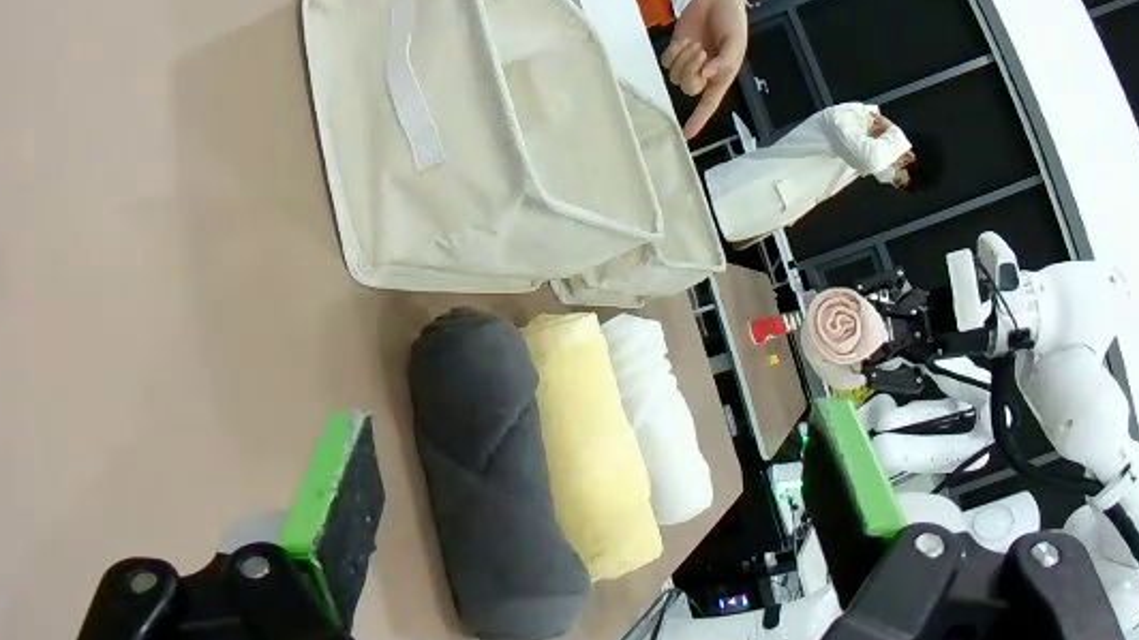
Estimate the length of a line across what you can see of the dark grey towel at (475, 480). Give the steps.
Physical size ~ 7.2 cm
Edge pixels: (430, 493), (544, 463)
Size in pixels = sqrt((544 - 430)**2 + (493 - 463)**2) = 118 px
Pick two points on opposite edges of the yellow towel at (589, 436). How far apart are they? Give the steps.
Physical size ~ 20.9 cm
Edge pixels: (563, 315), (619, 575)
Size in pixels = sqrt((619 - 563)**2 + (575 - 315)**2) = 266 px
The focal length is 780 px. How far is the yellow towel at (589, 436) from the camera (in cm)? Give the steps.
Distance = focal length * physical size / size in pixels = 780 * 20.9 / 266 = 61.3 cm
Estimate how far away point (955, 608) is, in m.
0.093
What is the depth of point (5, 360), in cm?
23.4
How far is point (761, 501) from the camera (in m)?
2.069
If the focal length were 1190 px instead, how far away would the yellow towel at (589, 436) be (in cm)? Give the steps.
Distance = focal length * physical size / size in pixels = 1190 * 20.9 / 266 = 93.5 cm
